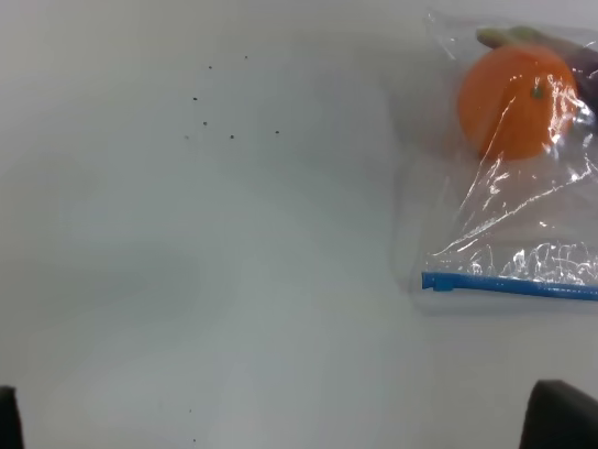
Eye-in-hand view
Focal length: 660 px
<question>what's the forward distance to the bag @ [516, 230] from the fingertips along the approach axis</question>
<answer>approx. 349 millimeters</answer>
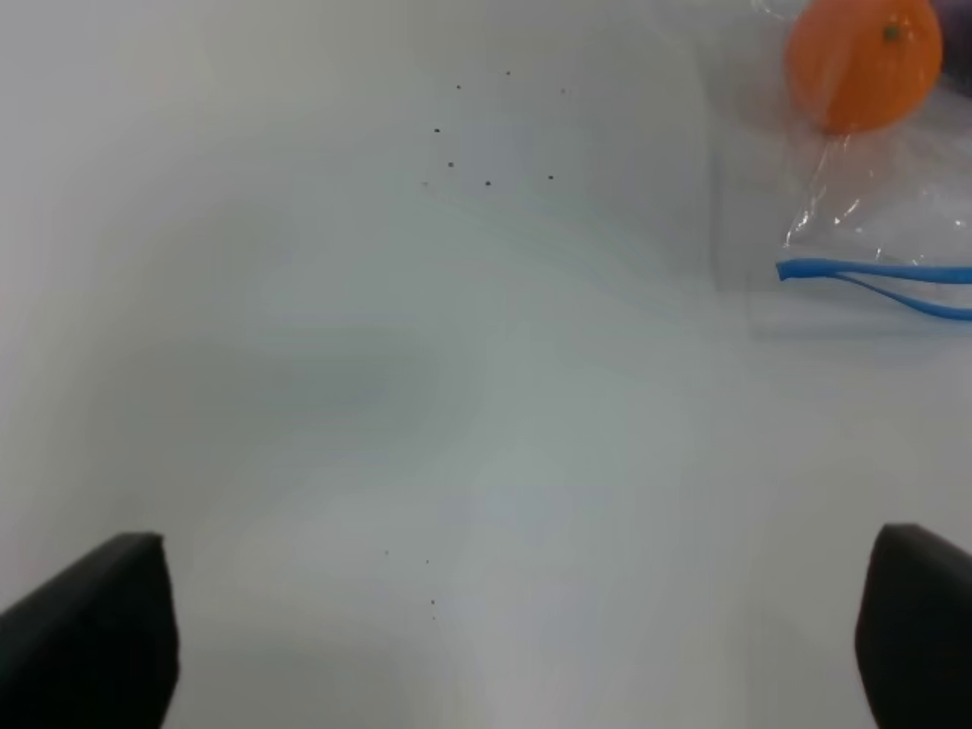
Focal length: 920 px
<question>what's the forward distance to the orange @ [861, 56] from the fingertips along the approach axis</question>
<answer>approx. 398 millimeters</answer>
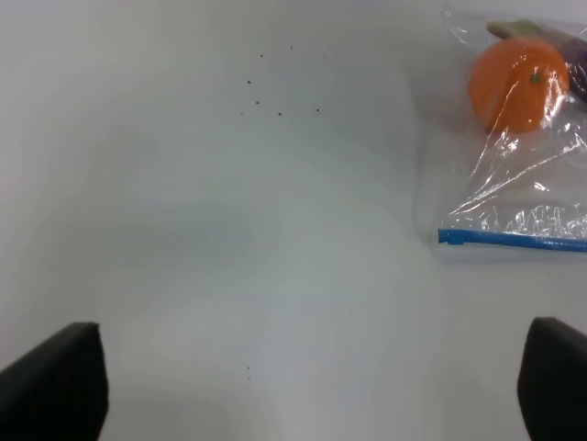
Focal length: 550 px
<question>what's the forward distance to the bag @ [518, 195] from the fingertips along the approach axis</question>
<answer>approx. 346 millimeters</answer>
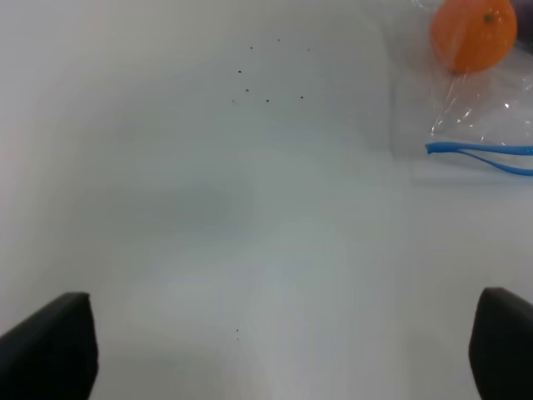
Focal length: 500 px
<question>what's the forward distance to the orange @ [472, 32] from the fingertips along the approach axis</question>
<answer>approx. 398 millimeters</answer>
